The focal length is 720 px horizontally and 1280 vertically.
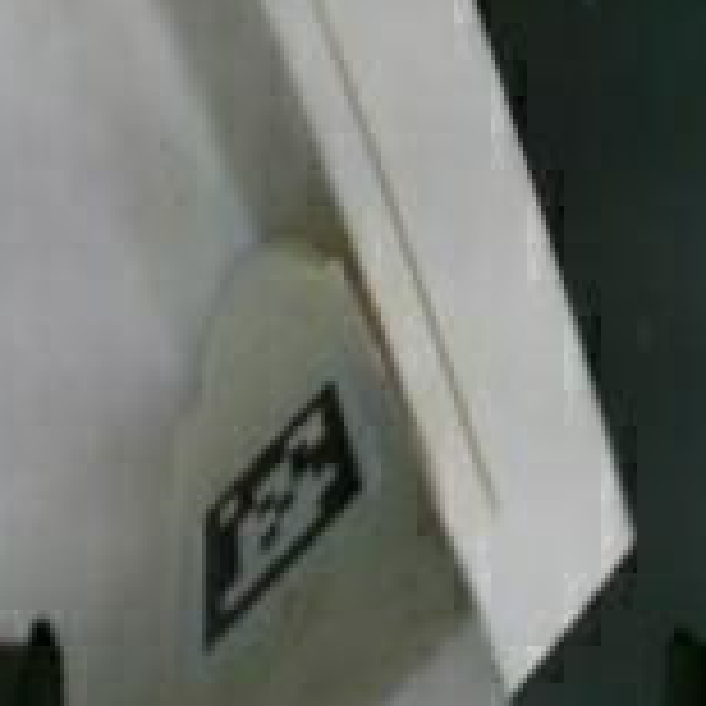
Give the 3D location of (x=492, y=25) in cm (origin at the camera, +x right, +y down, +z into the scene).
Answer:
(2.8, -3.7, 14.5)

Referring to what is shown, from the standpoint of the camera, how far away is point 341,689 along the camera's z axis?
6.4 cm

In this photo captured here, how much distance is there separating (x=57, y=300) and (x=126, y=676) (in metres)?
0.047

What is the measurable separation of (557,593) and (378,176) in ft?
0.184

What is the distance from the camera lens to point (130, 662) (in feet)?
0.497

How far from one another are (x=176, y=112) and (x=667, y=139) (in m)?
0.102

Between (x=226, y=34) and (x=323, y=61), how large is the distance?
0.100 feet

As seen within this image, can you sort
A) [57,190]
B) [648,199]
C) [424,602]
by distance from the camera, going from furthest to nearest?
[648,199], [57,190], [424,602]

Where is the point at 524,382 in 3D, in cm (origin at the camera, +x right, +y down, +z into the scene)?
(3.0, 0.3, 12.7)

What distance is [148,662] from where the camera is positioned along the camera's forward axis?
0.499ft

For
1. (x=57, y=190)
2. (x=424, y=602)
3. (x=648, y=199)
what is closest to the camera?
(x=424, y=602)

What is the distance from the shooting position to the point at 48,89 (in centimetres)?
13.0

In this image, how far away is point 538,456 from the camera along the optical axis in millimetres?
130

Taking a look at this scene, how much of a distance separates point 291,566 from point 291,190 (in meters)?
0.071

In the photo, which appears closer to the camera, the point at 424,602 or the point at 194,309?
the point at 424,602

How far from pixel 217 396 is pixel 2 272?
0.162 feet

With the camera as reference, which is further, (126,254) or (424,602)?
(126,254)

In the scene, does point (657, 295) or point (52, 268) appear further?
point (657, 295)

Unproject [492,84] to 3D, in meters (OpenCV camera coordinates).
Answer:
(0.022, -0.024, 0.117)

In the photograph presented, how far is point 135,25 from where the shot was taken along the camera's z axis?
0.131 meters

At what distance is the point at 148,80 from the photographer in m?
0.133

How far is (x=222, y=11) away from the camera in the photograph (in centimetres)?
13.3

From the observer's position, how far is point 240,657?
2.92 inches
